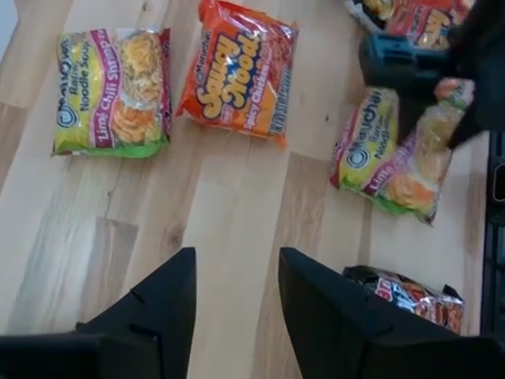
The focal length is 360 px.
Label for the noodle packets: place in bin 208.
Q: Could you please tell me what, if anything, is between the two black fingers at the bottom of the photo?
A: Nothing is between the fingers; only the bare wooden surface shows there.
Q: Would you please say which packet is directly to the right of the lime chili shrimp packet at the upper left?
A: An orange Savory Noodles packet is to its right.
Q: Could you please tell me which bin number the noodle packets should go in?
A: Bin 208
Q: Camera distance of the packet seen at (397, 151)? Measure in meters. Number only.
A: 0.338
Q: To get my fingers lined up with the packet seen at (397, 151), which way and how far do I move sideways? Measure in meters.
A: right: 0.172
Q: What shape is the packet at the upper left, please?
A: It is roughly square, with crimped edges.
